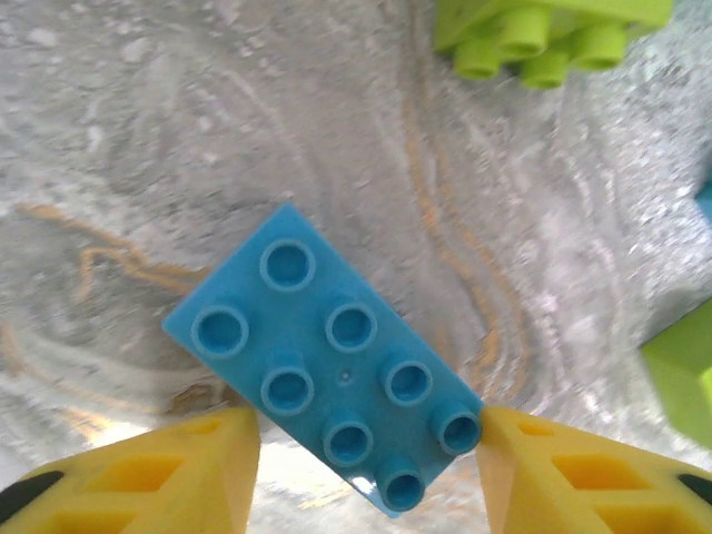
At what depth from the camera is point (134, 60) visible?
0.085 metres

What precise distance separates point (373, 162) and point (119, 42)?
0.055m

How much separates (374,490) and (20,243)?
87mm

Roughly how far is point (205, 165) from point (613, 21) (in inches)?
3.13

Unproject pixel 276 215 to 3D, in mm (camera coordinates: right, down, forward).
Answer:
(-15, -9, 75)

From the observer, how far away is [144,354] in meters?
0.094

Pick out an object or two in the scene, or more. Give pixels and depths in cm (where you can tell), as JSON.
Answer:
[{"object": "light blue rectangular plastic brick", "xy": [334, 356], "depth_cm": 8.1}, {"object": "grey marbled table", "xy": [134, 134], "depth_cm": 8.7}, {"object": "lime green plastic brick", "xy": [551, 39]}]

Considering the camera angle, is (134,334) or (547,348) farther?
(547,348)

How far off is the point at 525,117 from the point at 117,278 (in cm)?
9.9

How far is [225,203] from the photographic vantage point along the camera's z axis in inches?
3.65

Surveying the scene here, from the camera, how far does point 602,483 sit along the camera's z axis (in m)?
0.070

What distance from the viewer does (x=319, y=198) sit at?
97mm

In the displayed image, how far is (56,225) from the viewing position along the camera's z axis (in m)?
0.087

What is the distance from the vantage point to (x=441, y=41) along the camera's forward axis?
0.300 feet

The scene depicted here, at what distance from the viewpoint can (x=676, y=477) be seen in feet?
0.200

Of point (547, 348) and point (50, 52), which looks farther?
point (547, 348)

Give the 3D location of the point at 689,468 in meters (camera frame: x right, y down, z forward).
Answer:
(0.049, 0.030, 0.064)
